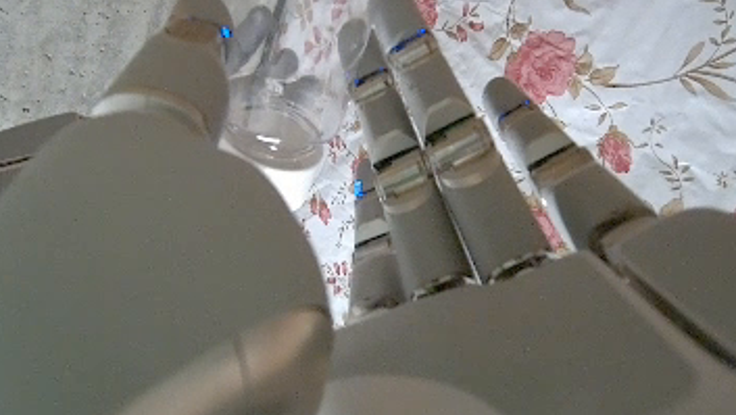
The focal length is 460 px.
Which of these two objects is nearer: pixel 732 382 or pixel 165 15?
pixel 732 382

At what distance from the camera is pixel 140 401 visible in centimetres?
4.2

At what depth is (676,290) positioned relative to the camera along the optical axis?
66 millimetres

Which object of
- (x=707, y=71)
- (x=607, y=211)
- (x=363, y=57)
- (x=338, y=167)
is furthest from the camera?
(x=338, y=167)

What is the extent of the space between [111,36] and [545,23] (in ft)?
2.236

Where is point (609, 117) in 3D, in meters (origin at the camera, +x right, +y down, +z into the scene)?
(0.261, -0.091, 0.513)

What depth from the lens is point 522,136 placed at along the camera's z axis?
12.5 centimetres

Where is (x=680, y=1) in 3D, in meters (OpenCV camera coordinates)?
(0.302, -0.185, 0.456)

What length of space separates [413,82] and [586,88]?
464 mm

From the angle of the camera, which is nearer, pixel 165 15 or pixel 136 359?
pixel 136 359

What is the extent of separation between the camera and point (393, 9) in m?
0.134

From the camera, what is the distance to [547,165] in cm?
11.5

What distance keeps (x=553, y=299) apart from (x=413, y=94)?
73mm

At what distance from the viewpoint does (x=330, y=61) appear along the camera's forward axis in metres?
0.128

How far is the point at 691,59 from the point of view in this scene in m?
0.459

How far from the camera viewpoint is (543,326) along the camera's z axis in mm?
64

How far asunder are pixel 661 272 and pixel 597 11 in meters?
0.521
